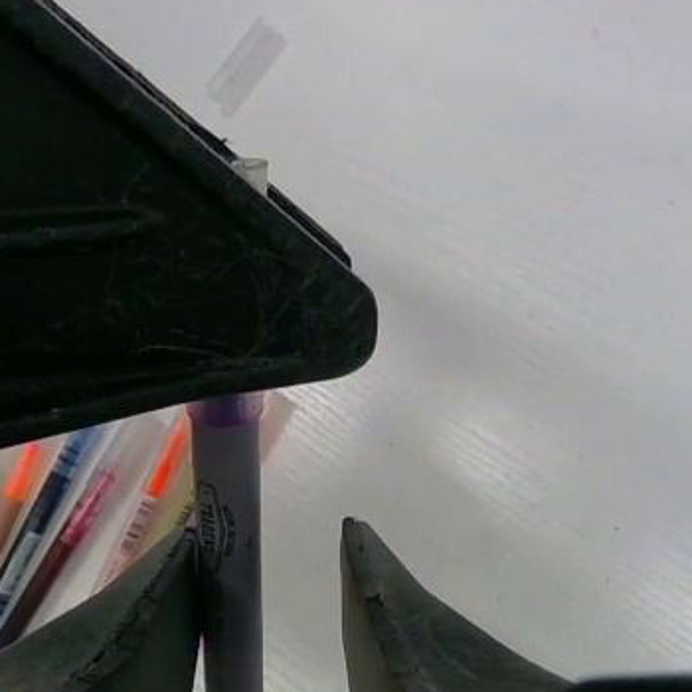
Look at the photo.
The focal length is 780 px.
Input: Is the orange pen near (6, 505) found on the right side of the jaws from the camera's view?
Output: No.
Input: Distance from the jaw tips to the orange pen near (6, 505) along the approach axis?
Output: 0.119 m.
